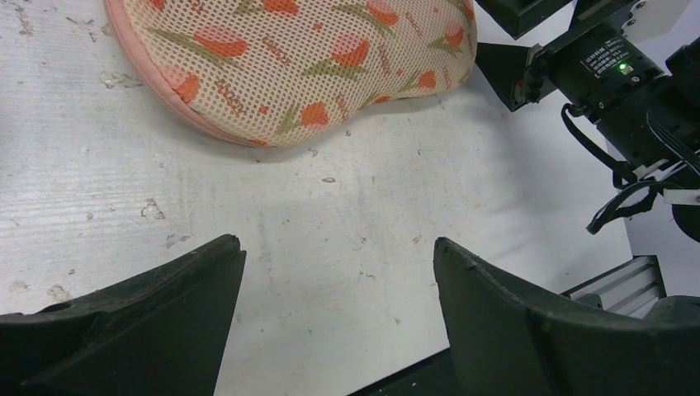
How far back from the lens is the surface at (33, 201)? Answer in a sentence.
Answer:
The distance between the camera and the surface at (33, 201) comes out to 7.0 in.
quick q: the surface at (635, 194) farther from cam than the surface at (117, 64)?
Answer:
yes
As seen in the photo, which lies farther from the camera: the surface at (498, 366) or the surface at (338, 21)? Answer in a sentence.
Answer:
Depth comparison of the surface at (498, 366) and the surface at (338, 21): the farther is the surface at (338, 21).
